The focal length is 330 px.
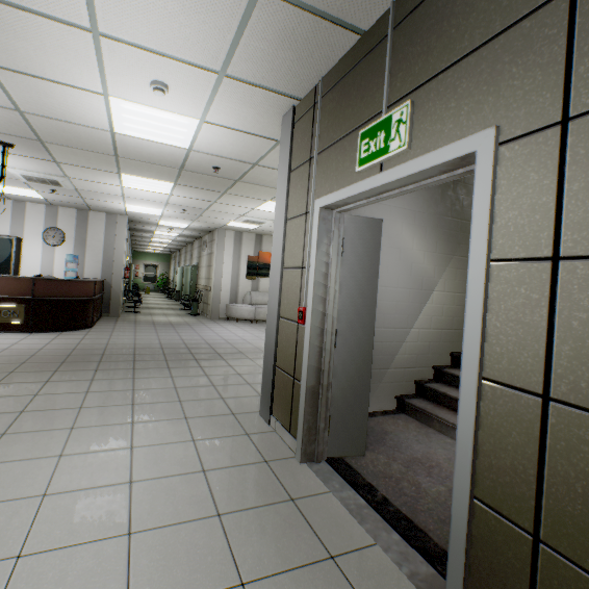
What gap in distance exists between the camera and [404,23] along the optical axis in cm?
198

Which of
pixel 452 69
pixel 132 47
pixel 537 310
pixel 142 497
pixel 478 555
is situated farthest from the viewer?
pixel 132 47

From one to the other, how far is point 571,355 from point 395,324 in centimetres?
303

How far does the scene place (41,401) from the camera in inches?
139

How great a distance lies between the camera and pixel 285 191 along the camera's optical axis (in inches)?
134

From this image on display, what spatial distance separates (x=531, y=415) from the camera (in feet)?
4.21

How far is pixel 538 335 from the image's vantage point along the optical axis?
1271mm

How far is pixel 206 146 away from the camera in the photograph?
453 cm

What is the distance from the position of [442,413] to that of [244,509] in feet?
8.18

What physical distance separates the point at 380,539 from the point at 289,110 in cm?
368

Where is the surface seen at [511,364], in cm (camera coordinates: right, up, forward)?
(85, -27, 135)

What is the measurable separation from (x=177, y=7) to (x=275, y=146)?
2.29m

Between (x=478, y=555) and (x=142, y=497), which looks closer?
(x=478, y=555)

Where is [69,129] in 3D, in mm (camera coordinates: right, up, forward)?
(-3011, 2205, 4250)

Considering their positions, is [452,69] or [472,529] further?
[452,69]

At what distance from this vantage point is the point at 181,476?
245 centimetres

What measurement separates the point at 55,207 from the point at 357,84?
10.7 metres

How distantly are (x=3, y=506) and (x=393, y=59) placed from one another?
361cm

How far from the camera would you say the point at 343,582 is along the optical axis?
67.4 inches

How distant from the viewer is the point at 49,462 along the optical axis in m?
2.45

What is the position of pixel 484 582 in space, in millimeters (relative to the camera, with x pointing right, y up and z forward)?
(762, -1157, 1420)

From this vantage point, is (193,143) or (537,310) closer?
(537,310)

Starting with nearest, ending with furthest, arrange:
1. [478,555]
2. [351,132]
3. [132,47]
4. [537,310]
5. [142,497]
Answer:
1. [537,310]
2. [478,555]
3. [142,497]
4. [351,132]
5. [132,47]
